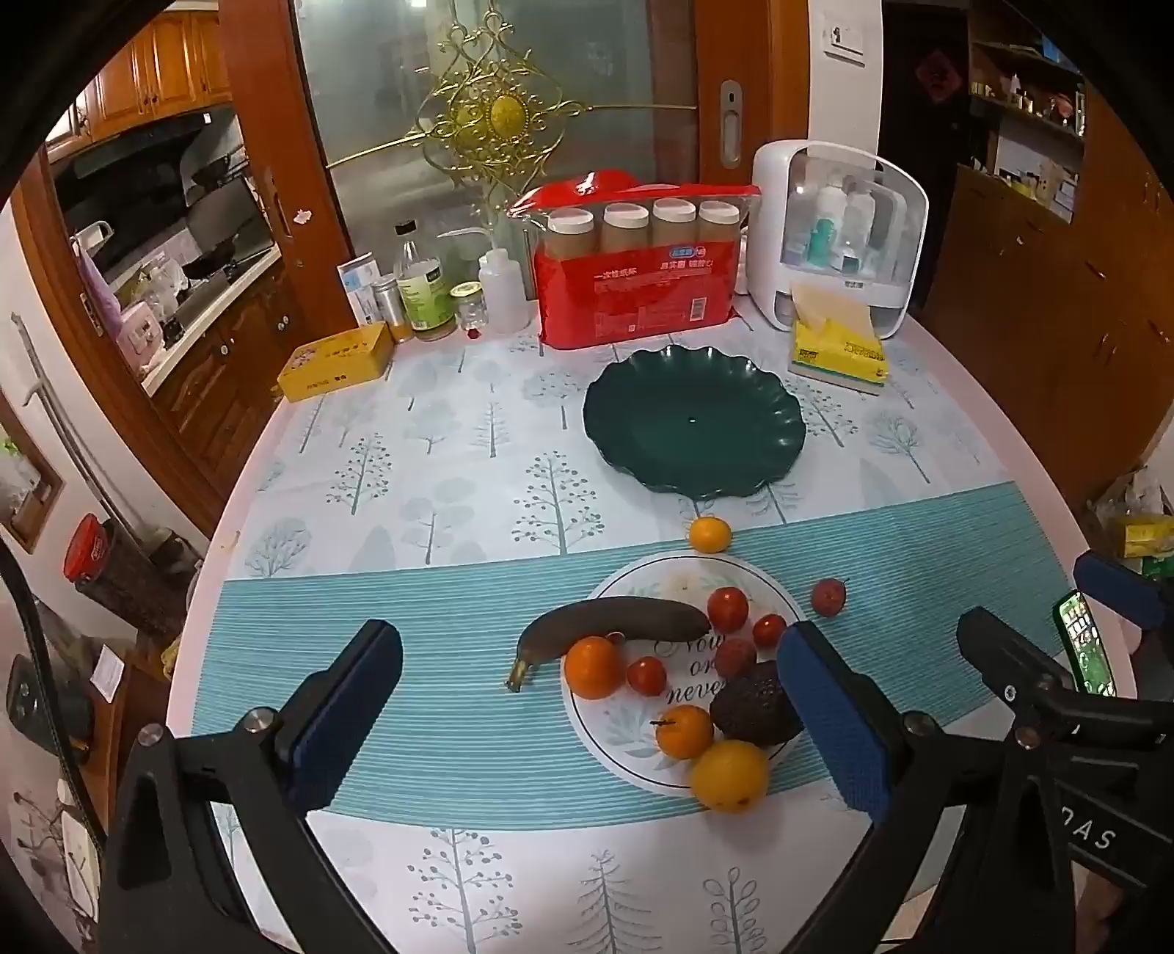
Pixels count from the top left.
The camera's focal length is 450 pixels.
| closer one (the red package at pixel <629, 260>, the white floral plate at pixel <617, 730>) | white floral plate |
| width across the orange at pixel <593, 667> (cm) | 4.1 |
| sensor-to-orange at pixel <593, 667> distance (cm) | 29.1 |
